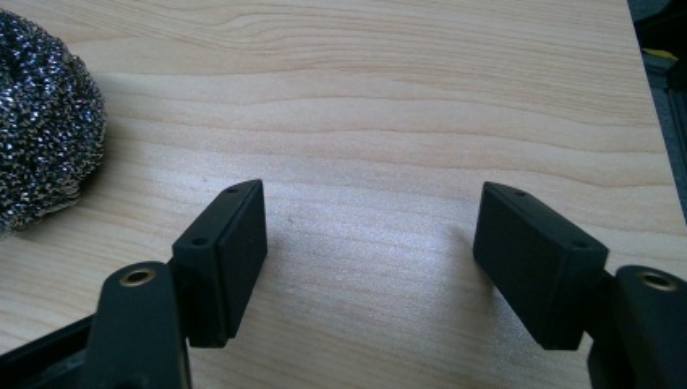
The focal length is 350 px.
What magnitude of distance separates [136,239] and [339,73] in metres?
0.095

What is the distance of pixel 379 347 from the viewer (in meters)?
0.094

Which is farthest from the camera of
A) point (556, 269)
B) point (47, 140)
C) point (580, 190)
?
point (580, 190)

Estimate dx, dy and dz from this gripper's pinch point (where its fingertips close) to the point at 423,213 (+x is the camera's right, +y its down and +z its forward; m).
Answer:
(0.017, 0.000, 0.001)

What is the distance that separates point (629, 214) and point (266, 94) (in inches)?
5.27

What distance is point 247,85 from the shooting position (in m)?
0.140

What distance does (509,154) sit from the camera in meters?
0.125

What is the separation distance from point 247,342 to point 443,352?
0.173 feet

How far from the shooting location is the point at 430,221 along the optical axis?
0.113 m

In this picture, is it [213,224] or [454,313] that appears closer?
[213,224]

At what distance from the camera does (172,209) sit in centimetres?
11.4

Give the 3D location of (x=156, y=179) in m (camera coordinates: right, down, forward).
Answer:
(-0.063, -0.005, 0.119)

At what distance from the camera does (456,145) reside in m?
0.127

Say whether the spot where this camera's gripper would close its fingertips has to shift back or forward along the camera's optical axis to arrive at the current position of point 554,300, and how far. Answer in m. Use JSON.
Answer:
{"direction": "back", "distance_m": 0.047}

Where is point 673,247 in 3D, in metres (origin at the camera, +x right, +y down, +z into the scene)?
(0.103, 0.017, 0.109)

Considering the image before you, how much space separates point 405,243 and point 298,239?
0.033 meters

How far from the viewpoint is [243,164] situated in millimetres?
122

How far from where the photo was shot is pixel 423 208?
115 millimetres

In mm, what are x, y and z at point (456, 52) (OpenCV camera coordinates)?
(49, -61, 151)

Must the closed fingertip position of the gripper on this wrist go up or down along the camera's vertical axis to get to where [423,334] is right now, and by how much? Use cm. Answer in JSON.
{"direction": "down", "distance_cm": 3.2}

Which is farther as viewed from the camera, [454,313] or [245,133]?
[245,133]

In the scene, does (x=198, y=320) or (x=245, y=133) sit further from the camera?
(x=245, y=133)

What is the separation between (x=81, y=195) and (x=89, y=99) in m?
0.032

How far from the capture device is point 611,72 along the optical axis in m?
0.146

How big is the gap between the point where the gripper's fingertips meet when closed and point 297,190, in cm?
2.6

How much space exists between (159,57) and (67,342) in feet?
0.407

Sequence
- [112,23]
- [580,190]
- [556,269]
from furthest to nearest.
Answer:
1. [112,23]
2. [580,190]
3. [556,269]
